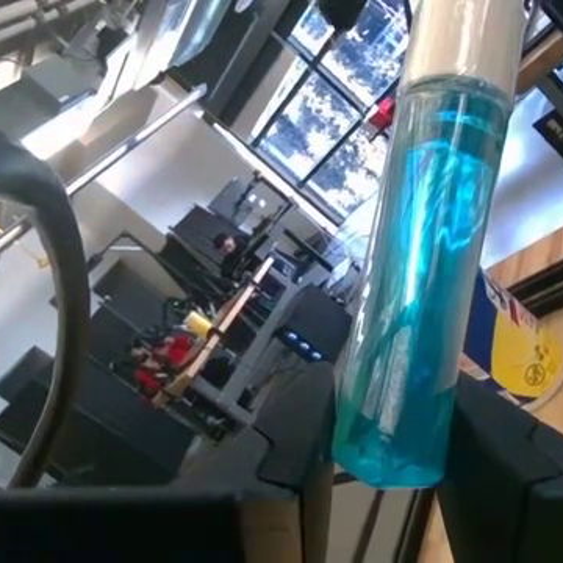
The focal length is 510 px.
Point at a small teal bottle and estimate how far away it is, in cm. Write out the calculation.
Location: (454, 103)
Opposite edges: (374, 230), (479, 250)
Apparent size = sqrt((479 - 374)^2 + (250 - 230)^2) = 107 px
True size ≈ 1.8 cm
Depth = focal length * true size / apparent size = 510 * 1.8 / 107 = 8.6 cm
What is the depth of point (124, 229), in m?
4.359
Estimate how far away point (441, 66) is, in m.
0.087
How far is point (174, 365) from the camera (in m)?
3.504
